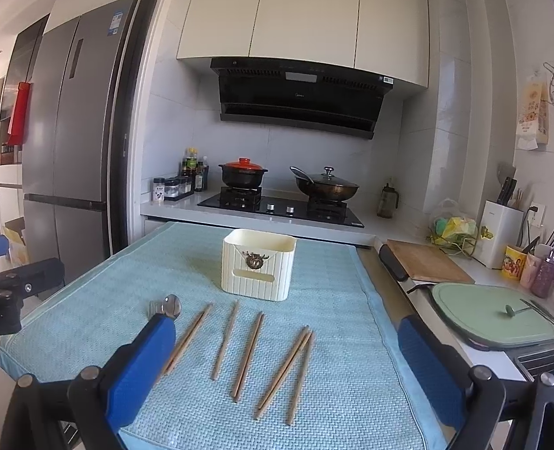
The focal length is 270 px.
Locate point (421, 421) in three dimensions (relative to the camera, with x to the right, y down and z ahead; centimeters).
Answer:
(21.3, 29.0, 27.8)

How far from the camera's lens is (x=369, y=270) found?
84.3 centimetres

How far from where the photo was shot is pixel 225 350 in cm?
42.4

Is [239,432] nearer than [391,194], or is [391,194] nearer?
[239,432]

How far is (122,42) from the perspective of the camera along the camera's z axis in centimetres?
86.1

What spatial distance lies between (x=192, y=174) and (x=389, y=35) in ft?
4.252

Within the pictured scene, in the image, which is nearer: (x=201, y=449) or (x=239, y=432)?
(x=201, y=449)

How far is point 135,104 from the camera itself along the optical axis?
0.924m

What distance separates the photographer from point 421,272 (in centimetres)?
64.4

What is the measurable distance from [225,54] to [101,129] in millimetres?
668

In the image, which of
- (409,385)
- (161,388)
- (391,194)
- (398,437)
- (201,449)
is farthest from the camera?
(391,194)

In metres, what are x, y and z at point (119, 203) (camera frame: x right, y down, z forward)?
(-0.684, -0.098, 1.030)

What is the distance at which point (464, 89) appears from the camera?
91.1 centimetres

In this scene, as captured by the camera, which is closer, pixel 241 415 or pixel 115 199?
pixel 241 415

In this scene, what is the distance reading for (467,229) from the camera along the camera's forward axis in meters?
0.844

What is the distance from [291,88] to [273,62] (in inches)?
8.36

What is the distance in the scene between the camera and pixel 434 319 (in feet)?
1.555

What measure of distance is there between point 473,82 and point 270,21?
3.264 ft

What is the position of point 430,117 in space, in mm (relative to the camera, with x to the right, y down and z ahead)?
(702, -507, 1036)

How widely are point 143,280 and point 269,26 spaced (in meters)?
1.202

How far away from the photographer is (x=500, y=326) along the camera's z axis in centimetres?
39.2

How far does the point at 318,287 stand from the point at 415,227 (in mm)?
691

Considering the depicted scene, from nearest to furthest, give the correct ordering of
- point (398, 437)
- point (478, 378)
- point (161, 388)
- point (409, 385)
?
1. point (478, 378)
2. point (398, 437)
3. point (161, 388)
4. point (409, 385)
